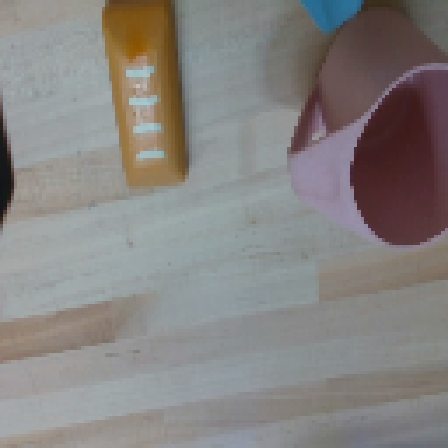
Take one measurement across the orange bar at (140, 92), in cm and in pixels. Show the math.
True size ≈ 4.4 cm
Edge pixels: (114, 95), (180, 88)
Size in pixels = √((180 − 114)² + (95 − 88)²) = 66 px
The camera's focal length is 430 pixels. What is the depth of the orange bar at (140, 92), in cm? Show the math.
Distance = focal length × true size / size in pixels = 430 × 4.4 / 66 = 28.7 cm
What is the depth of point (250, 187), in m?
0.342
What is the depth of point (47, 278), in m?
0.371
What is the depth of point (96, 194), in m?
0.342
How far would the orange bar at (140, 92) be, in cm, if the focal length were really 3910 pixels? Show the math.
Distance = focal length × true size / size in pixels = 3910 × 4.4 / 66 = 260.7 cm
